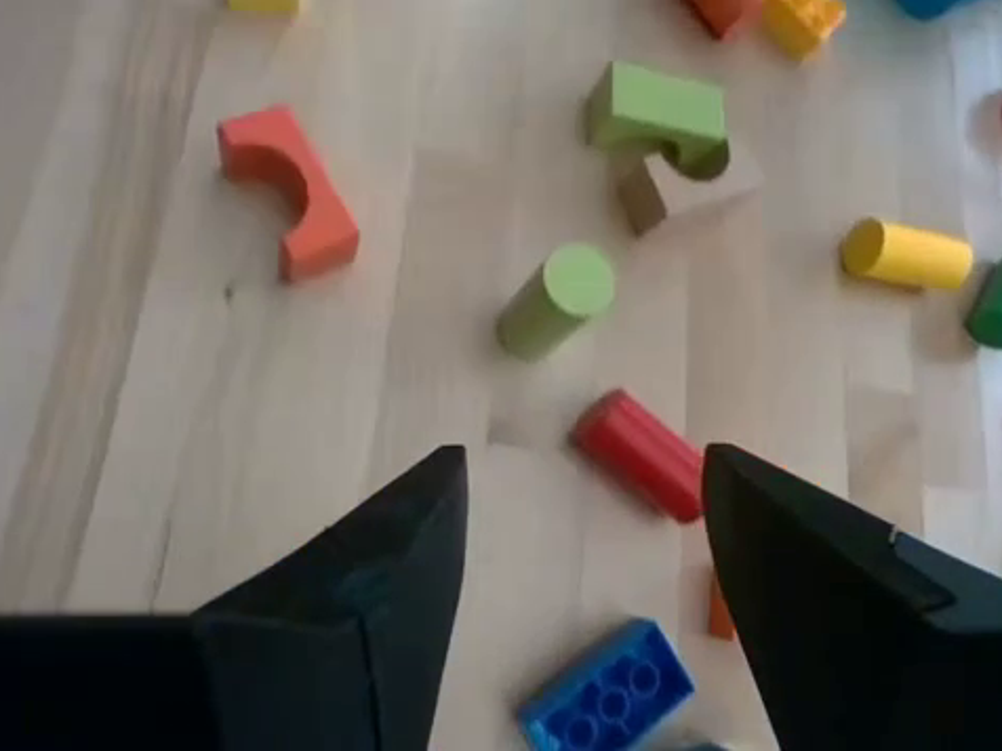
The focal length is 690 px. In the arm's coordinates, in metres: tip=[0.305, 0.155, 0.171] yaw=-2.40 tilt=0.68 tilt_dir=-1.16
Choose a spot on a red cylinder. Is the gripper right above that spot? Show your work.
Red cylinder: at (638, 451)
Going straight down, the gripper lands at: (439, 538)
Gap right in the picture: about 0.078 m
Gap up in the picture: about 0.035 m
Picture right, in the arm's axes = (cos(yaw), sin(yaw)) = (cos(-2.40), sin(-2.40)) = (-0.737, -0.675)
Picture up, in the arm's axes = (-sin(yaw), cos(yaw)) = (0.675, -0.737)
Move = gap right * picture right + gap up * picture up = 0.078 * (-0.737, -0.675) + 0.035 * (0.675, -0.737) = (-0.034, -0.078) m
Goal = tip + move = (0.305, 0.155) + (-0.034, -0.078) = (0.271, 0.077) m
Distance to move = sqrt((-0.034)^2 + (-0.078)^2) = 0.085 m
Lined up (within 0.02 m)? 0.085 >= 0.02, so no
